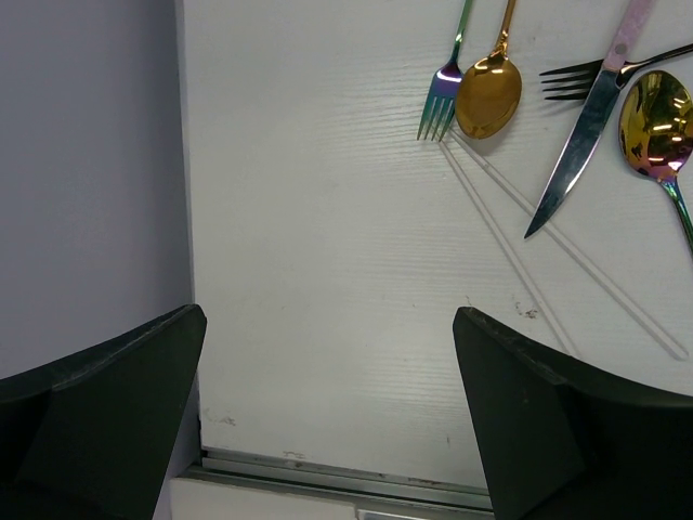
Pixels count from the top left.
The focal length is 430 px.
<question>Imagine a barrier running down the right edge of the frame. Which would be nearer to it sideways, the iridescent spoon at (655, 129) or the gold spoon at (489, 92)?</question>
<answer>the iridescent spoon</answer>
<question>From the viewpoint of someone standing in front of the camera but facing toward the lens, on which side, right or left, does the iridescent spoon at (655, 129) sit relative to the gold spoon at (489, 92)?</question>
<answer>left</answer>
